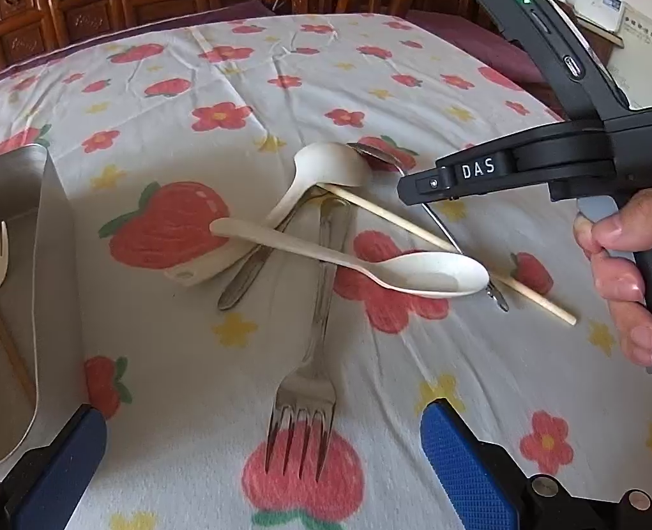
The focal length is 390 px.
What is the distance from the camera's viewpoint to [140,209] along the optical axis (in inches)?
9.29

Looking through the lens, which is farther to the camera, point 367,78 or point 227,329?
point 367,78

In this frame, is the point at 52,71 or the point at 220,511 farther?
the point at 52,71

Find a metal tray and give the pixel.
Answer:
(53, 269)

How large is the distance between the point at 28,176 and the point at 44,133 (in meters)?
0.14

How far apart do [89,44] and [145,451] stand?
1130 mm

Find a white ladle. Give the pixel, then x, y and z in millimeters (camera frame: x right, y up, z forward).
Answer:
(322, 174), at (-2, 57, 246)

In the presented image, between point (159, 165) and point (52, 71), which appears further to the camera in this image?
point (52, 71)

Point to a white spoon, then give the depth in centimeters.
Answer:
(425, 272), 21.3 centimeters

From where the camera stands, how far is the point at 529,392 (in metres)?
0.18

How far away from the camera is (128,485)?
0.425 ft

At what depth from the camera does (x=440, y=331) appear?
199 mm

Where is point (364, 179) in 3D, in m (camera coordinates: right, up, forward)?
(0.027, 0.058, 0.262)

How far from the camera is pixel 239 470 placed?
142 millimetres

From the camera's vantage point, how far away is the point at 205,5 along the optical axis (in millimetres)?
994

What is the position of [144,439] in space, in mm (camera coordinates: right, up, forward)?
(-77, -75, 144)

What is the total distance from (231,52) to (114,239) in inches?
13.50

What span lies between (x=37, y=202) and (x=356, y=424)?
254 millimetres

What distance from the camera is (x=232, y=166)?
10.73 inches

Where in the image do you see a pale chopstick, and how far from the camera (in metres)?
(421, 231), 0.242 metres

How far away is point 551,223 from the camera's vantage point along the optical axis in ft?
0.90

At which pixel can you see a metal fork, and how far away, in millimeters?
[306,404], 166 millimeters
